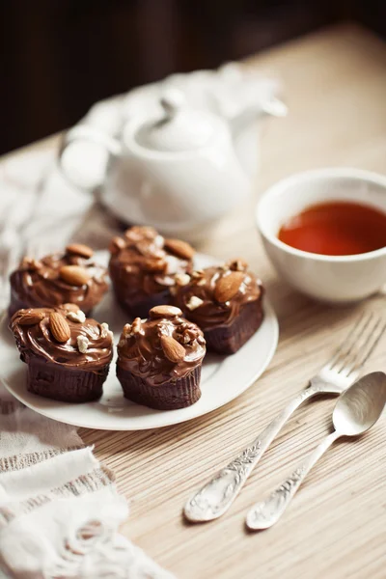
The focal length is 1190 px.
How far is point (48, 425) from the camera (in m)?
0.81
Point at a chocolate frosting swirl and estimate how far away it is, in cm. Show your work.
Location: (67, 349)
Edges: (9, 326), (112, 351)
Apparent size = √((112 − 9)² + (351 − 326)²) = 106 px
Actual size ≈ 7.1 cm
Distance = focal length × actual size / apparent size = 1190 × 7.1 / 106 = 79.7 cm
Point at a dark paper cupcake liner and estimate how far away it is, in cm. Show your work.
Location: (162, 392)
Edges: (122, 387), (200, 393)
Apparent size = √((200 − 122)² + (393 − 387)²) = 78 px
Actual size ≈ 5.3 cm
Distance = focal length × actual size / apparent size = 1190 × 5.3 / 78 = 80.9 cm
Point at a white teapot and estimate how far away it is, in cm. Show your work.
Location: (170, 164)
Edges: (60, 158), (247, 168)
Apparent size = √((247 − 60)² + (168 − 158)²) = 187 px
Actual size ≈ 15.1 cm
Distance = focal length × actual size / apparent size = 1190 × 15.1 / 187 = 96.1 cm
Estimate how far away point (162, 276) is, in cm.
86.9
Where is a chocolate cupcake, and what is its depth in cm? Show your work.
Location: (161, 360)
Edges: (160, 409), (162, 306)
Apparent size = √((162 − 160)² + (409 − 306)²) = 103 px
Actual size ≈ 6.9 cm
Distance = focal length × actual size / apparent size = 1190 × 6.9 / 103 = 79.7 cm
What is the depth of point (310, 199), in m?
0.93
